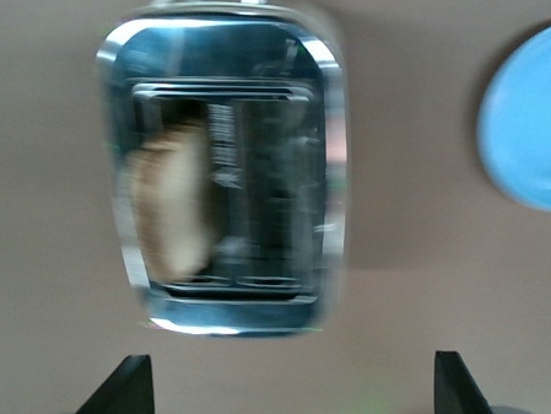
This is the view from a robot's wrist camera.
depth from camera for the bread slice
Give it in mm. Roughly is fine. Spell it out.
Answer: Two hundred ninety-two millimetres.
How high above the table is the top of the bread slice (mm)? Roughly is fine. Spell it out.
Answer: Two hundred twenty-eight millimetres.
